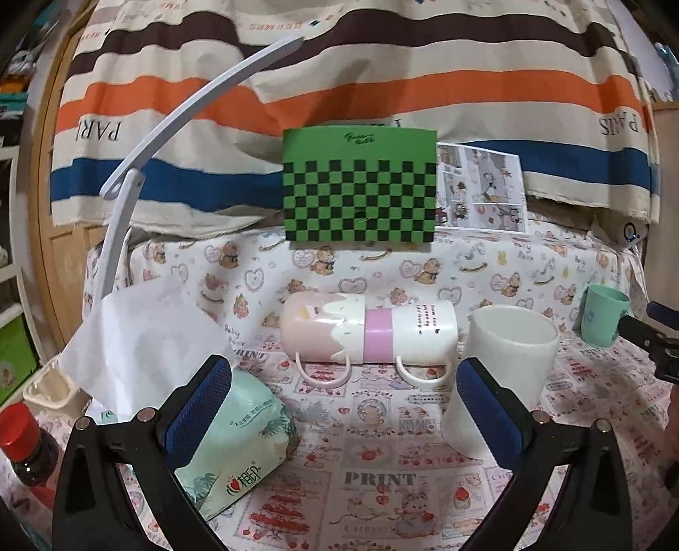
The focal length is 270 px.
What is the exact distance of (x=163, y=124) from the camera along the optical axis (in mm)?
153

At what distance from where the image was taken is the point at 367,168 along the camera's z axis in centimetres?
27.2

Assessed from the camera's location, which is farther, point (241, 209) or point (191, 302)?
point (241, 209)

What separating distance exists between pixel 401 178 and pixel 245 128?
0.224 metres

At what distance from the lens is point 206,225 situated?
0.340m

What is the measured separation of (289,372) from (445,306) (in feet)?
0.629

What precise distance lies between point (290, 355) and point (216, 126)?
314mm

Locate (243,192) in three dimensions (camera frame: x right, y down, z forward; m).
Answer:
(-0.135, -0.118, 0.349)

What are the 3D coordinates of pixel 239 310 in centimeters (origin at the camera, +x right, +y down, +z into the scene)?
(-13.6, 4.8, 34.6)

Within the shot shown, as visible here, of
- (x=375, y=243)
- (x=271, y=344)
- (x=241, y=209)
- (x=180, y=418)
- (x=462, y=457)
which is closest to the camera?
(x=180, y=418)

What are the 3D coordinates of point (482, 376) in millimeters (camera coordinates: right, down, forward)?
(54, 38, 85)

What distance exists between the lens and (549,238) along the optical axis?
0.370 metres

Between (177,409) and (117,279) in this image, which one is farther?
(117,279)

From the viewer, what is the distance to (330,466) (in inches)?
6.59

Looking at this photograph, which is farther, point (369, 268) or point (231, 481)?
point (369, 268)

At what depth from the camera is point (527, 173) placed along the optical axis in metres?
0.387

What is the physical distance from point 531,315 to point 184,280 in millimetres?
427

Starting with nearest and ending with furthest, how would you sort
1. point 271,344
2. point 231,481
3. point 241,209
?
1. point 231,481
2. point 271,344
3. point 241,209

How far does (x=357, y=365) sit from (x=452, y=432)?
147 mm

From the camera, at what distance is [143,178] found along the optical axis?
174 mm

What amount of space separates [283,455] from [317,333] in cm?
13.7

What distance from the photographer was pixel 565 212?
1.314ft

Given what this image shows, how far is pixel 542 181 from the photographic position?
1.193ft
